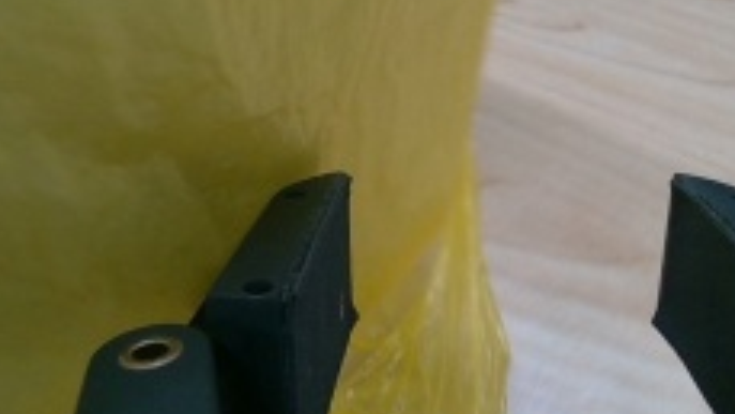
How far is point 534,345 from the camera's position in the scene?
0.180 m

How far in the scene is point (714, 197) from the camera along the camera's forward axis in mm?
86

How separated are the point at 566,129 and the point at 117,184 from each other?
18.0cm

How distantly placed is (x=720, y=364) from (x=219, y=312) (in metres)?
0.058

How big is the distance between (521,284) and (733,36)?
0.524ft

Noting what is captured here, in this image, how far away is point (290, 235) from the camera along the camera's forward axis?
0.084m

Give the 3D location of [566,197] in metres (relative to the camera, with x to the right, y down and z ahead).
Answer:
(0.063, -0.003, 0.213)

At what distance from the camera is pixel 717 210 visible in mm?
83

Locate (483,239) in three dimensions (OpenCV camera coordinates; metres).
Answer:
(0.034, 0.009, 0.204)

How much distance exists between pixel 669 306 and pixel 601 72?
0.179m

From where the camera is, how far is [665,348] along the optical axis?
17.7 centimetres

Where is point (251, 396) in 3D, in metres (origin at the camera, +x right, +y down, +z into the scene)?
(-0.011, 0.019, 0.073)

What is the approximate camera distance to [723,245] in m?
0.079

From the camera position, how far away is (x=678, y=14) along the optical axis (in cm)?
28.0

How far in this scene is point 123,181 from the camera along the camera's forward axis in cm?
8.5

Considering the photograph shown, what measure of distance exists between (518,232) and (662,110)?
3.22 inches

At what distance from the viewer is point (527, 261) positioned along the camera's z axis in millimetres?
198
